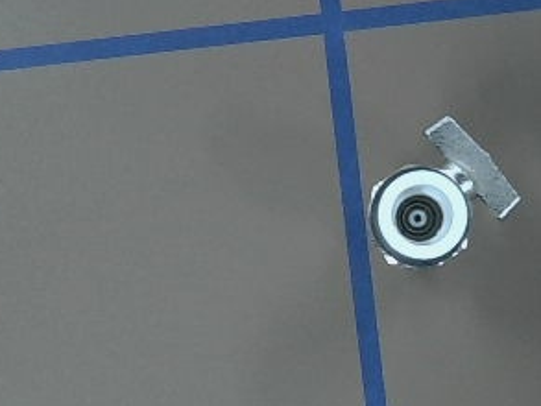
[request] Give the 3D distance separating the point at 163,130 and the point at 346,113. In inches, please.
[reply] Looks like 3.5in.
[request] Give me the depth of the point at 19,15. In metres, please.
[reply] Depth: 0.433m.
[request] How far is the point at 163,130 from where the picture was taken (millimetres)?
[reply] Maybe 422mm.
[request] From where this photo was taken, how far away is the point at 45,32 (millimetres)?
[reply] 431mm, roughly.
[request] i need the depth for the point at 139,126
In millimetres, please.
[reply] 424mm or so.
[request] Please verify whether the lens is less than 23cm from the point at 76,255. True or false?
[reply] False
